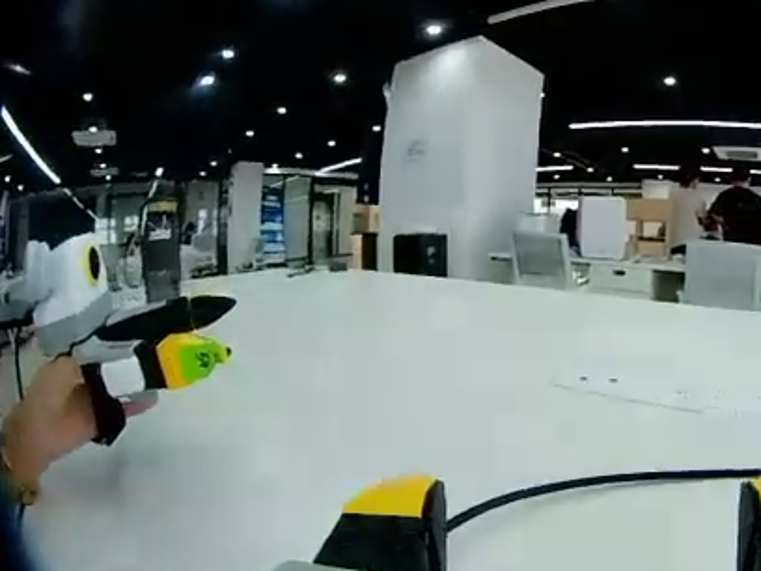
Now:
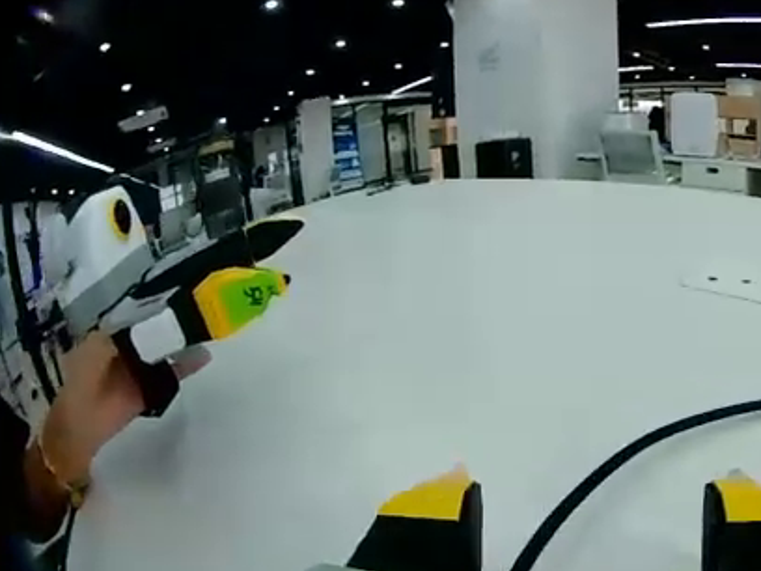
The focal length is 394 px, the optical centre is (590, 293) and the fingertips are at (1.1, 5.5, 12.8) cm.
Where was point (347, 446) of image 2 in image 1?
[274, 492]
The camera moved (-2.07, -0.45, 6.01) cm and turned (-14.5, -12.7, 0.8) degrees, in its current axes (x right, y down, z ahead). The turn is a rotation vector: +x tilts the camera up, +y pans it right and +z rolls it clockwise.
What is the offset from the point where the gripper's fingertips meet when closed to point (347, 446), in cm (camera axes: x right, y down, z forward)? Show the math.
Same point in image 1: (274, 492)
Lens distortion: too large to triangulate
Depth by eye ≈ 17.4 cm
Right of the camera ≈ -13.2 cm
Down from the camera ≈ 8.4 cm
Offset = (right, down, depth) − fingertips = (-13.2, 8.4, 17.4) − (1.1, 5.5, 12.8) = (-14.3, 2.9, 4.6) cm
Between the fingers? no
